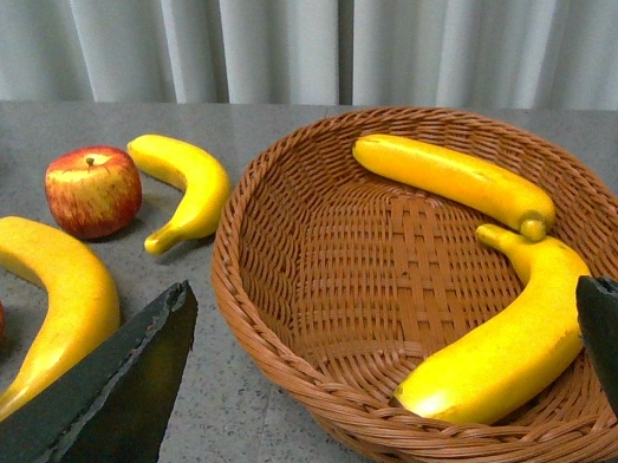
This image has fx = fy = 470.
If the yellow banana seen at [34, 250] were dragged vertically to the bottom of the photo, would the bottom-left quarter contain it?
yes
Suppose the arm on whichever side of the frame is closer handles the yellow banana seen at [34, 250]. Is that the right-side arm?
no
